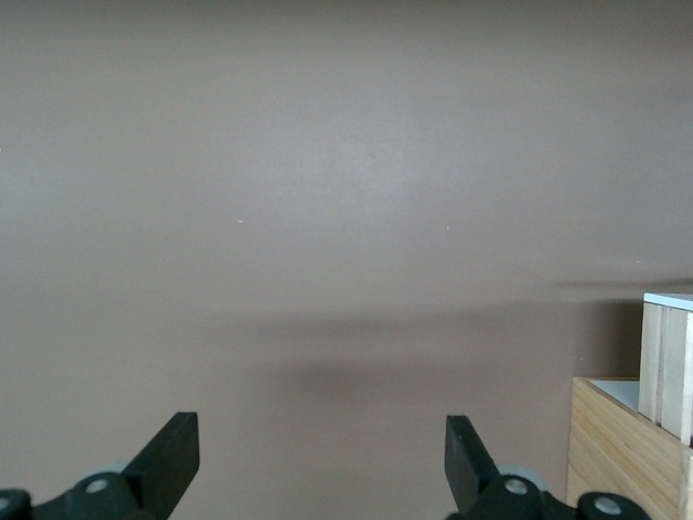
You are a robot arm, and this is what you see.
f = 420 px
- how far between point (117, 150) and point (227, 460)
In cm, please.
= 45.4
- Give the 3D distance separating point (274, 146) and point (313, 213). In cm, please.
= 10.2
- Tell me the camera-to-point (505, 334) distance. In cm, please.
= 56.8
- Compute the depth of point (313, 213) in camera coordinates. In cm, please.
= 55.9
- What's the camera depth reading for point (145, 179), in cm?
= 55.8
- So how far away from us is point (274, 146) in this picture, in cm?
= 55.1
